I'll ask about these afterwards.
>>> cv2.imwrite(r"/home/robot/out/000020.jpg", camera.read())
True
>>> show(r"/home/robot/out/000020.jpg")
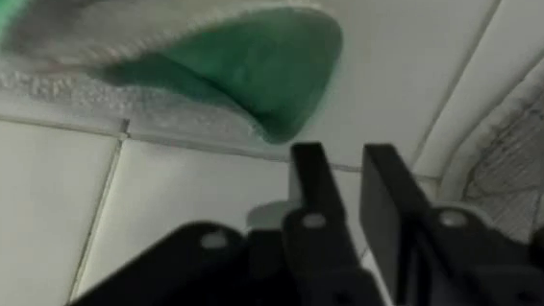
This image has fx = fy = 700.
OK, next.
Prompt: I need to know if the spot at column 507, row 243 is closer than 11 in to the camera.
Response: Yes

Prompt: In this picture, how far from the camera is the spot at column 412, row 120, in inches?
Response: The spot at column 412, row 120 sits about 10.2 in away.

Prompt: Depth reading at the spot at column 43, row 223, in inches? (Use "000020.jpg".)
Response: 9.2 in from the camera.

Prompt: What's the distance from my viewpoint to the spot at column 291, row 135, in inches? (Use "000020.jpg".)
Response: It's 9.4 in away.

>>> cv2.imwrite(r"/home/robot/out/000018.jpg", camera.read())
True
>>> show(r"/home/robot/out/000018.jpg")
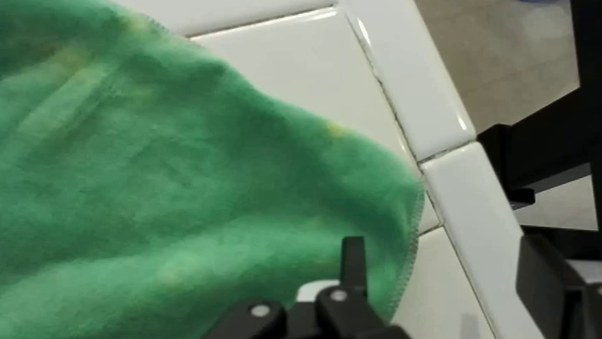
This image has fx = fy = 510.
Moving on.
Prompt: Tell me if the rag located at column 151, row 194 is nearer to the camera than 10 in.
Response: Yes

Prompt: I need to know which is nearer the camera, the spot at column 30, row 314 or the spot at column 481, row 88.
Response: The spot at column 30, row 314 is nearer the lens.

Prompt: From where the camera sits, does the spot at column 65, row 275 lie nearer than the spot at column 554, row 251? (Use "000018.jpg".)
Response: No

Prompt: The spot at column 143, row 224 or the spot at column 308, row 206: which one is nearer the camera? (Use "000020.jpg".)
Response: The spot at column 308, row 206, I think.

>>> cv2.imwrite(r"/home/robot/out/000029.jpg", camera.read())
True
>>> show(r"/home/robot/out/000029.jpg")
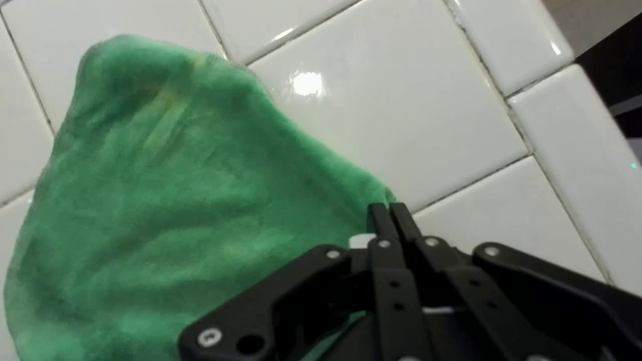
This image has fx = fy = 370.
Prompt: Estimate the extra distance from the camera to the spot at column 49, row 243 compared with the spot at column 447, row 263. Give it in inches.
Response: Close to 3.7 in.

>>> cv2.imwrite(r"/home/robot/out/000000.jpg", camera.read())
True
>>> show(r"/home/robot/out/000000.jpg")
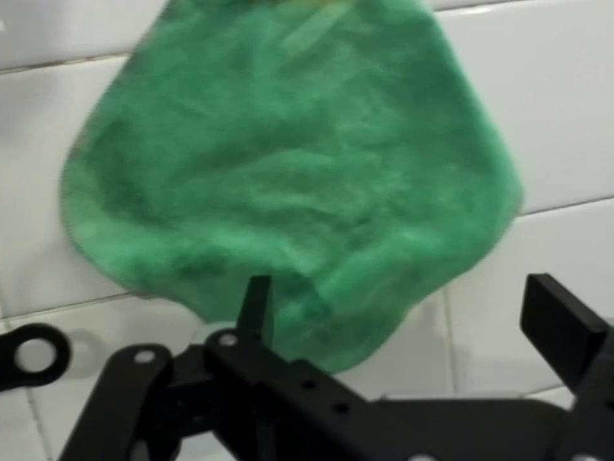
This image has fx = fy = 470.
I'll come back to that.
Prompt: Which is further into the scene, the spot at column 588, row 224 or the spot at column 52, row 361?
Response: I'd go with the spot at column 588, row 224.

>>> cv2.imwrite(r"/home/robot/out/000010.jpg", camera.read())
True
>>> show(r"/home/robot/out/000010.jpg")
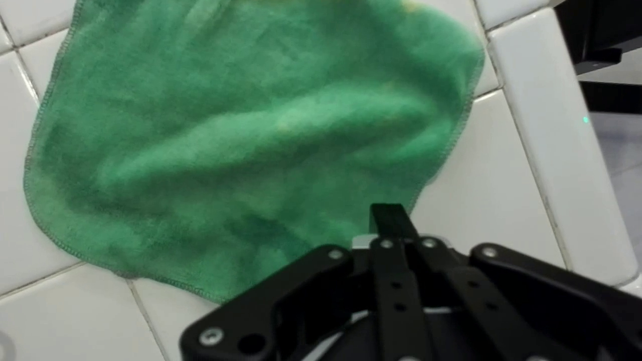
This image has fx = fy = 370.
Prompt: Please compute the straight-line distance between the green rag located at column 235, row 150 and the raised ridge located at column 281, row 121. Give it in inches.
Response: Best guess: 1.1 in.

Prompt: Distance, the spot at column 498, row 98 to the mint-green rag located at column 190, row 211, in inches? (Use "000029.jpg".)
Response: Roughly 6.6 in in a straight line.

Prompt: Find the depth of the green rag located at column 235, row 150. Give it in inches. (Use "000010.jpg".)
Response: I'd estimate 7.5 in.

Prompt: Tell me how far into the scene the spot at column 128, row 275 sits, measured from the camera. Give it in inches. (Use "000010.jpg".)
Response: About 7.9 in.

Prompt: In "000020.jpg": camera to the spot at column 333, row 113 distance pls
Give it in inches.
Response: Somewhere near 9.7 in.

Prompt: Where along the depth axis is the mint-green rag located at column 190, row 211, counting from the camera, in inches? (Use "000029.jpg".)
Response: Its depth is about 7.8 in.

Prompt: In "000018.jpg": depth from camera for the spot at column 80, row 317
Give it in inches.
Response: Somewhere near 6.7 in.

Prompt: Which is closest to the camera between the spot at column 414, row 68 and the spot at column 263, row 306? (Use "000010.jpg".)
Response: The spot at column 263, row 306 is nearer the lens.

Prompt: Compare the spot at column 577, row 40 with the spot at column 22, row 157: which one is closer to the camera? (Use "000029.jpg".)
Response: The spot at column 22, row 157, it seems.

